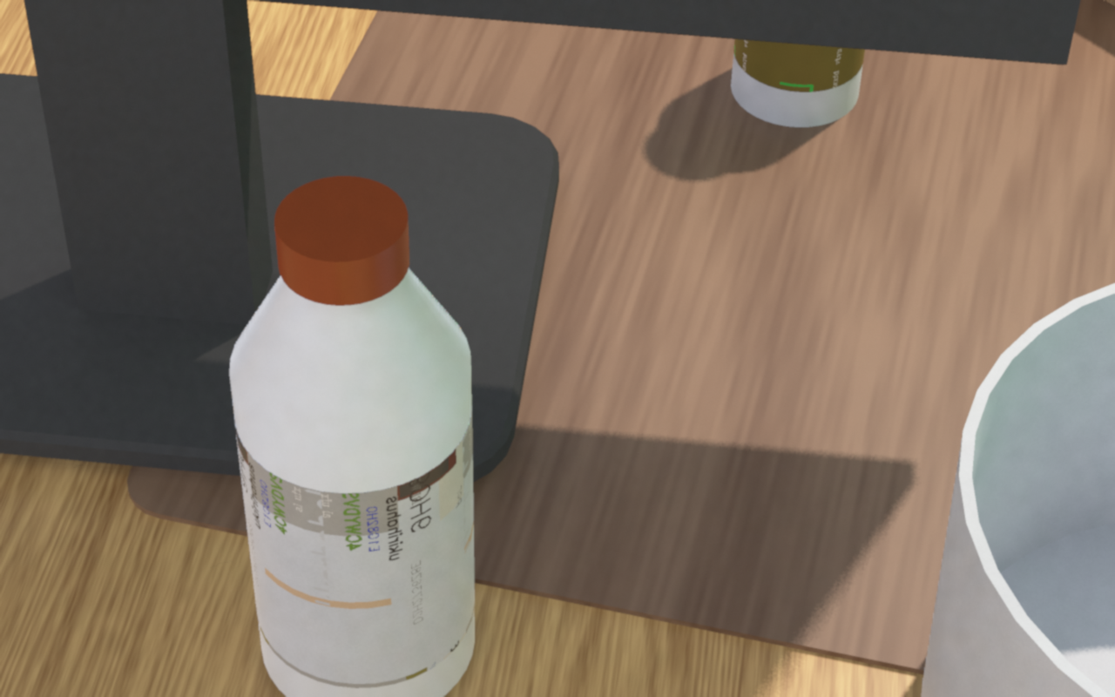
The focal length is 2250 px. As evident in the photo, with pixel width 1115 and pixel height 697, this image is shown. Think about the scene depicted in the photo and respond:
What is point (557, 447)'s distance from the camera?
2.169ft

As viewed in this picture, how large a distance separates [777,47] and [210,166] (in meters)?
0.212

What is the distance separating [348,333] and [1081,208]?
32.5cm

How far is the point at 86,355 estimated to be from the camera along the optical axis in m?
0.672

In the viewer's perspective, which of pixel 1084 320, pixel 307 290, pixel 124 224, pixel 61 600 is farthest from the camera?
pixel 124 224

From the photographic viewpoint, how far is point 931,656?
56.7 centimetres

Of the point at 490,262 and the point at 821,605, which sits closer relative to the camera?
the point at 821,605

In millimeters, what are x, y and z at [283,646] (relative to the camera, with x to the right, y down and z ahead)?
(-70, 76, 577)

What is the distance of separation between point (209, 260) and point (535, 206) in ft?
0.375

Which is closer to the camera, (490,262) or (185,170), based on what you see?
(185,170)

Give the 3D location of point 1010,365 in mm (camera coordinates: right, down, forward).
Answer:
(111, 4, 553)

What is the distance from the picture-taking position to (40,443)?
2.126ft

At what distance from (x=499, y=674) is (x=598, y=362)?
0.401ft

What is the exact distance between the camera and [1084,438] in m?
0.607

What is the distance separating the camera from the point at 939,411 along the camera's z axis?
674mm

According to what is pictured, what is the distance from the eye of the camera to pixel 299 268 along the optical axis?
1.642 ft

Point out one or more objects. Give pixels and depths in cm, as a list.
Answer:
- bottle (356, 456): 51.8 cm

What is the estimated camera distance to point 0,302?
27.08 inches
